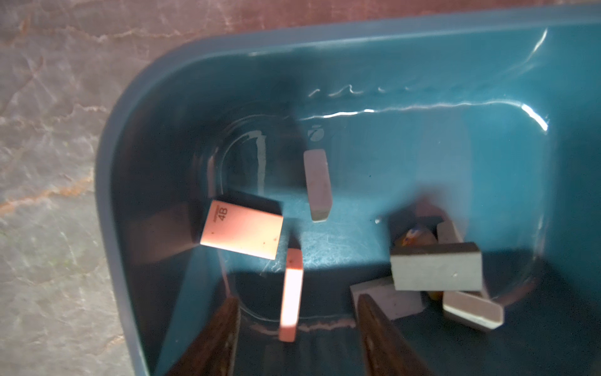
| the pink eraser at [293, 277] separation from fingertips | 2.4 centimetres. |
